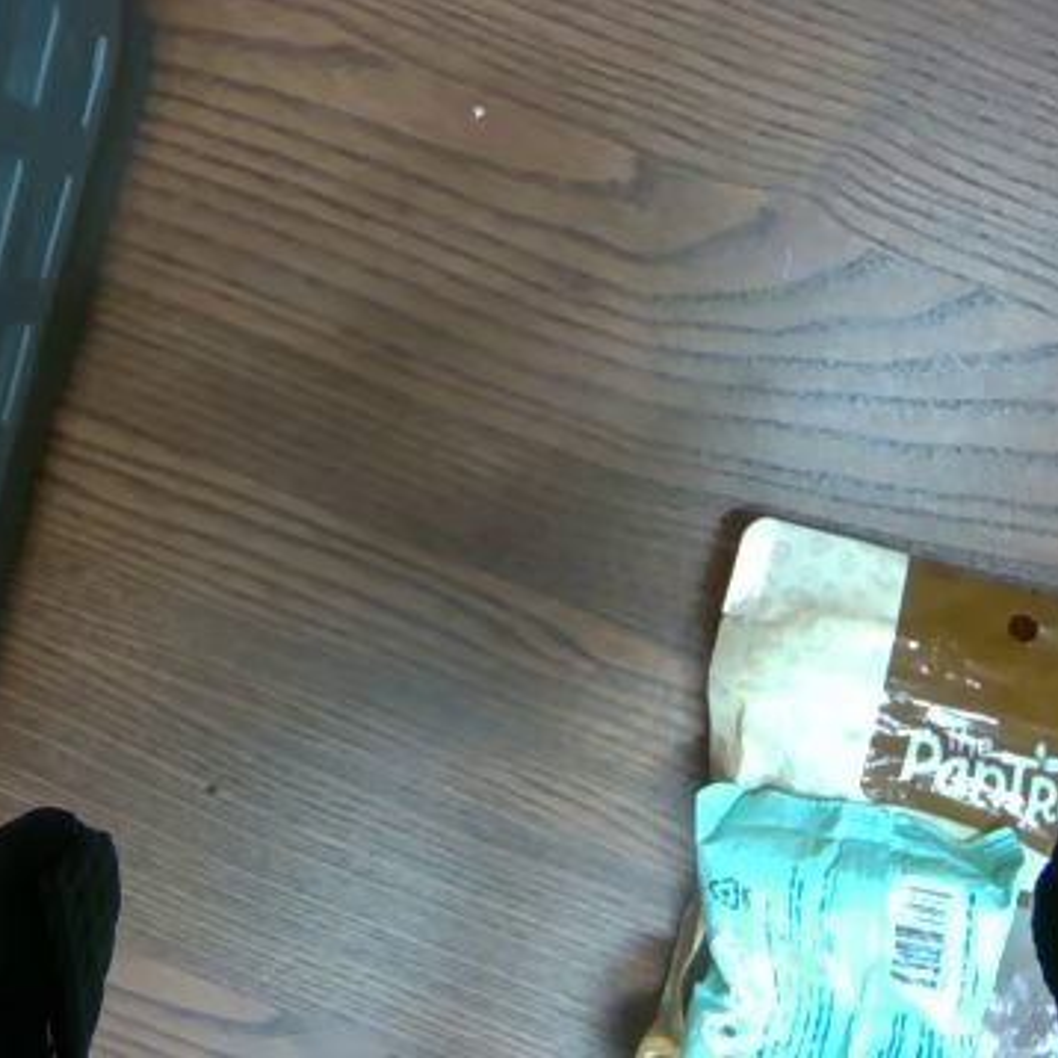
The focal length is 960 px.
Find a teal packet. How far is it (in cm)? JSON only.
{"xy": [858, 905], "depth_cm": 23.6}
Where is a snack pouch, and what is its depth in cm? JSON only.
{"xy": [956, 698], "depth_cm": 24.3}
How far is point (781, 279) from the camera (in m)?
0.258
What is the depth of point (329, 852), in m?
0.296
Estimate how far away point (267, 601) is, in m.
0.283
